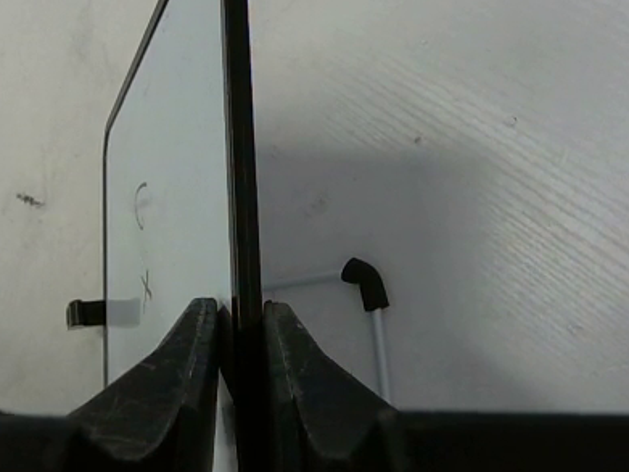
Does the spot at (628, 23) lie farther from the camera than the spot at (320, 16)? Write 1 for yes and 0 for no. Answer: 0
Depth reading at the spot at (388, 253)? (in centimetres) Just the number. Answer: 28.1
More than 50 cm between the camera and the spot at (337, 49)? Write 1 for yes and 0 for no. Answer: 0
